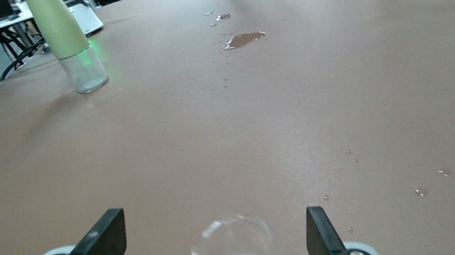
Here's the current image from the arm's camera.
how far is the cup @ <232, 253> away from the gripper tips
10.9 cm
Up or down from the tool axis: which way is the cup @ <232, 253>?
down
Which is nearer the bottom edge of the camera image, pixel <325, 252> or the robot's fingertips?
pixel <325, 252>
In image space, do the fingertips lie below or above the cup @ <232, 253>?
above
